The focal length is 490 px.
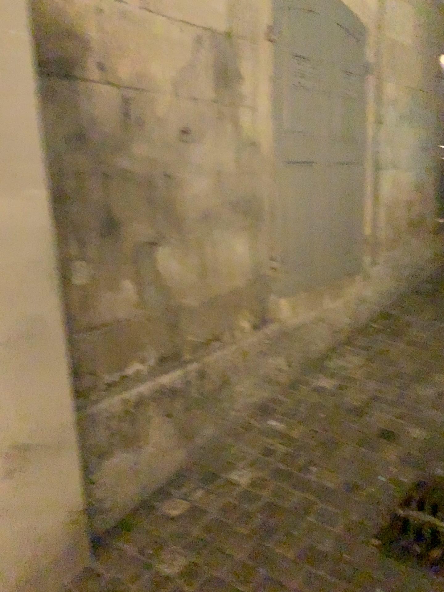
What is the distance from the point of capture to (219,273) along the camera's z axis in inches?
99.6

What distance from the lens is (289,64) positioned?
2814 mm

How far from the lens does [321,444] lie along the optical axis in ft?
7.87

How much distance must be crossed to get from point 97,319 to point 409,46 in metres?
3.81

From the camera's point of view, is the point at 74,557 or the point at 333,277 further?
the point at 333,277

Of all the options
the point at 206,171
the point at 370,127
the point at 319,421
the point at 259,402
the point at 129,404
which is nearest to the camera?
the point at 129,404

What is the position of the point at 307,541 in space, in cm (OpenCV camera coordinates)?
(32, 94, 184)

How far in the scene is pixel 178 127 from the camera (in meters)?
2.19

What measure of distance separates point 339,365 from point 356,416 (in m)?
0.56

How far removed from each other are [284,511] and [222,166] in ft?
5.26

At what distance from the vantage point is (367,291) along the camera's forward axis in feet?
13.1

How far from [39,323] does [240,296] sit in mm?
1262

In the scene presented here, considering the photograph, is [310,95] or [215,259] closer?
[215,259]

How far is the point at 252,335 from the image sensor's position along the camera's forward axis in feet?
9.19

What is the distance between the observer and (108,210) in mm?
1945

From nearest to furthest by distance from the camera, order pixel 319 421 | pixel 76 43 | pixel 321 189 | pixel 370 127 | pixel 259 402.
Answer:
pixel 76 43 → pixel 319 421 → pixel 259 402 → pixel 321 189 → pixel 370 127

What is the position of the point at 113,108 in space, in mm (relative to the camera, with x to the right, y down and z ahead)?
(-417, -700, 1902)

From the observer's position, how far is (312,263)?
328 cm

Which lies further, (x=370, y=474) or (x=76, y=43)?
(x=370, y=474)

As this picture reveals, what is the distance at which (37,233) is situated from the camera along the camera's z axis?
162 centimetres

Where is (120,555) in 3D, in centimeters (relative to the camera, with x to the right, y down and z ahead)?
(-38, 100, 186)

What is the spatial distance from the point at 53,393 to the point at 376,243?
3.11m

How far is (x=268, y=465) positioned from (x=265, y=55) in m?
2.09
